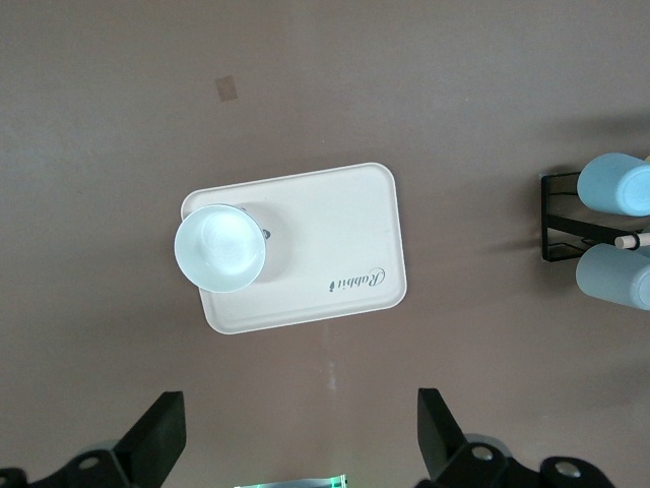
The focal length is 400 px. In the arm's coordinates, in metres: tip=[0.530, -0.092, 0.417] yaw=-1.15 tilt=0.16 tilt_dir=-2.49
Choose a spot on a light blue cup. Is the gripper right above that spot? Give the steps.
Light blue cup: pixel (614, 182)
Going straight down, the gripper lands at: (310, 221)
Gap right in the image ≈ 0.343 m
Gap up in the image ≈ 0.061 m
Image right, in the arm's axes = (cos(yaw), sin(yaw)) = (cos(-1.15), sin(-1.15)) = (0.408, -0.913)
Image up, in the arm's axes = (-sin(yaw), cos(yaw)) = (0.913, 0.408)
Move = gap right × image right + gap up × image up = 0.343 × (0.408, -0.913) + 0.061 × (0.913, 0.408) = (0.196, -0.288) m
New position = tip + move = (0.530, -0.092) + (0.196, -0.288) = (0.726, -0.380) m
Distance to move = √(0.196² + (-0.288)²) = 0.348 m
Lined up (within 0.02 m)? 0.348 ≥ 0.02, so no
